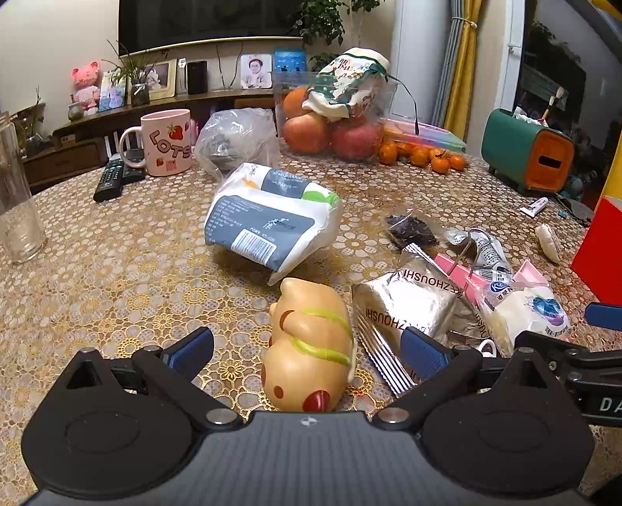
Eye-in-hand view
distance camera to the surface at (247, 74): 153.4 cm.
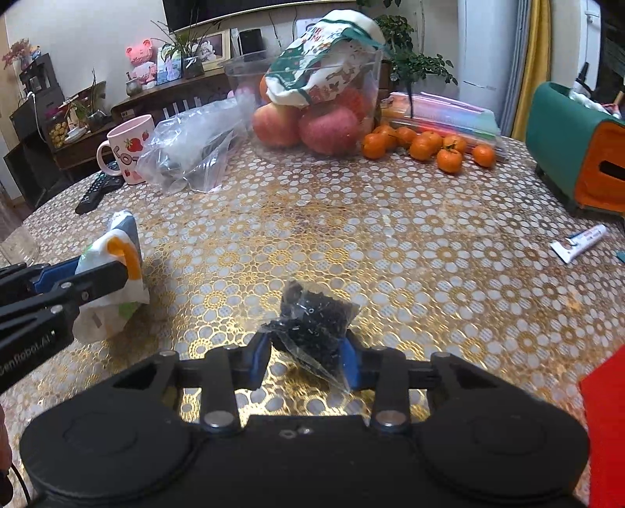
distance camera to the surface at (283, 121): 35.4 cm.
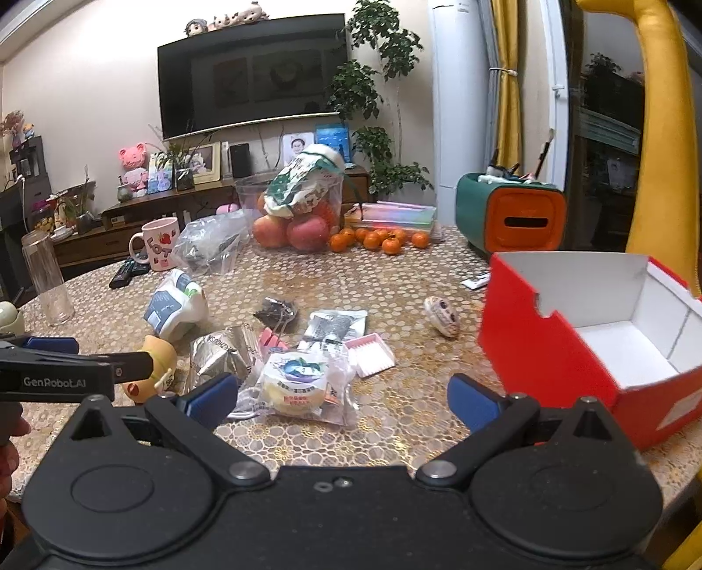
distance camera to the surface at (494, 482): 4.9 cm.
